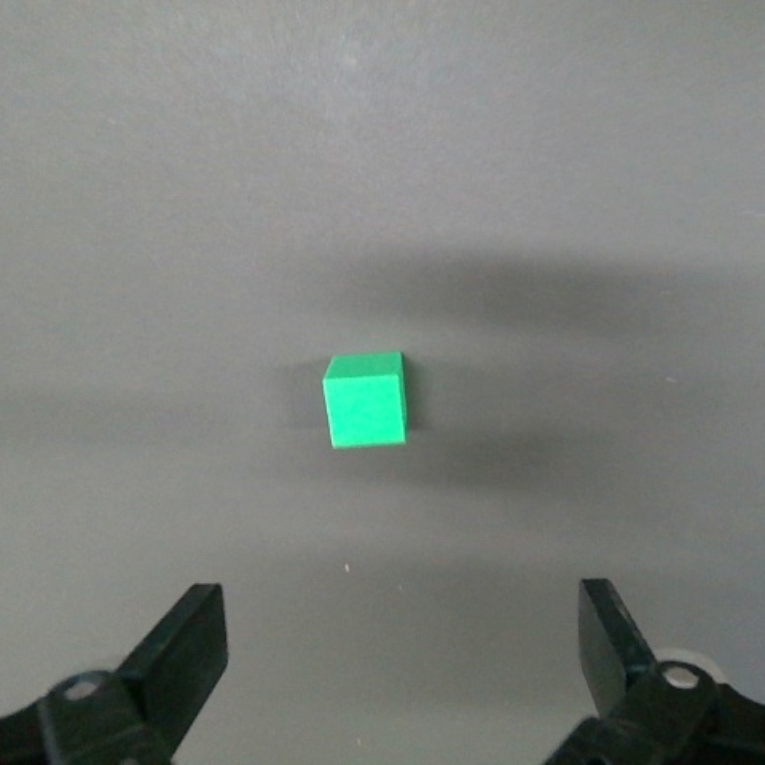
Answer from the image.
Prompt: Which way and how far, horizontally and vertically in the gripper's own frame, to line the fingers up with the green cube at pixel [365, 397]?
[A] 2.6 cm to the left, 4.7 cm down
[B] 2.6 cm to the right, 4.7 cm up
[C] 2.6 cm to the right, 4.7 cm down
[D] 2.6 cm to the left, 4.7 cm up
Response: D

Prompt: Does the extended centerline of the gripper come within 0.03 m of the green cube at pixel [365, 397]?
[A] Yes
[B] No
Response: B

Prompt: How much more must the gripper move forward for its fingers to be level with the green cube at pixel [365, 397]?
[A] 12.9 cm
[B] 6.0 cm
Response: A

